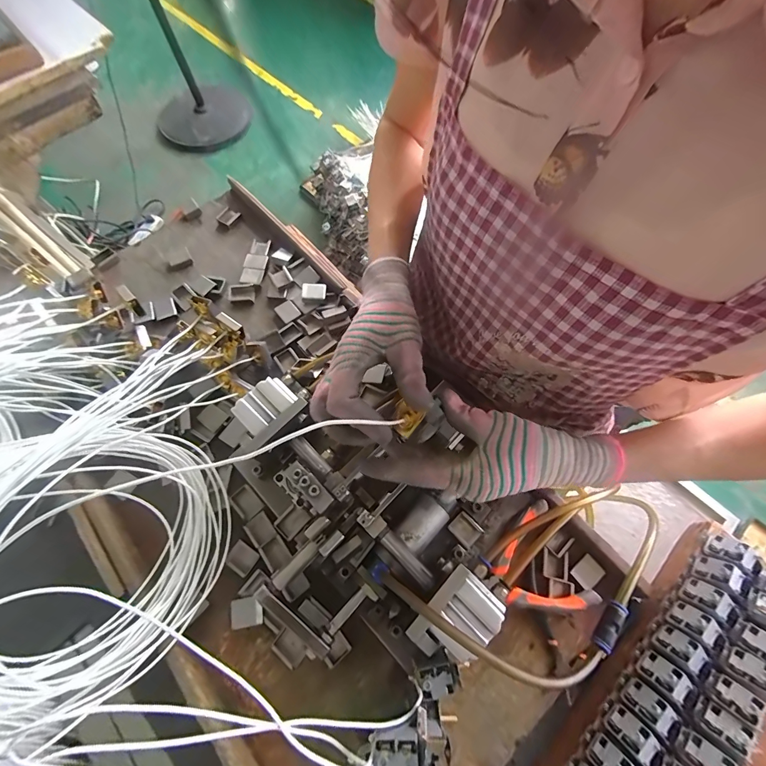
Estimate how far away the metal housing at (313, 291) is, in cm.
49.9
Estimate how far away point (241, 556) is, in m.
0.380
